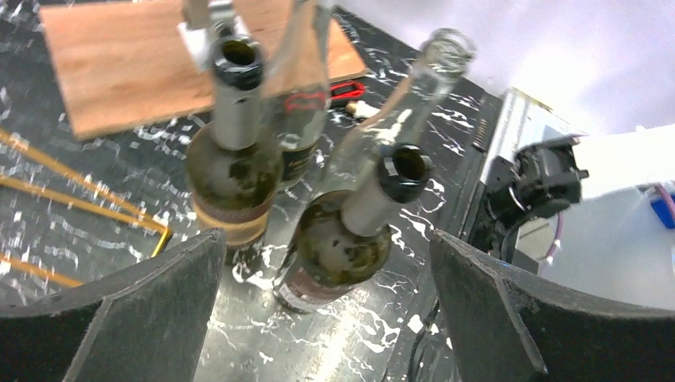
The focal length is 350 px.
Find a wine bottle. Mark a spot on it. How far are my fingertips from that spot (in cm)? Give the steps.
Where the fingertips would meet: pixel (325, 235), depth ≈ 14.9 cm
Wine bottle: pixel (397, 125), depth ≈ 26.2 cm
Forward = object depth - fingertip depth = 26.2 - 14.9 = 11.3 cm
Right of the fingertips ≈ 5.3 cm
Down from the fingertips ≈ -7.0 cm
Distance = sqrt(forward^2 + right^2 + down^2) = sqrt(11.3^2 + 5.3^2 + (-7.0)^2) = 14.3 cm
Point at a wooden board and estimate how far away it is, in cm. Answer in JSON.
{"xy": [132, 83], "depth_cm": 46.4}
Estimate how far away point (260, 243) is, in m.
0.428
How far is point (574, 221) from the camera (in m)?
0.575
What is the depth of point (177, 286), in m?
0.104
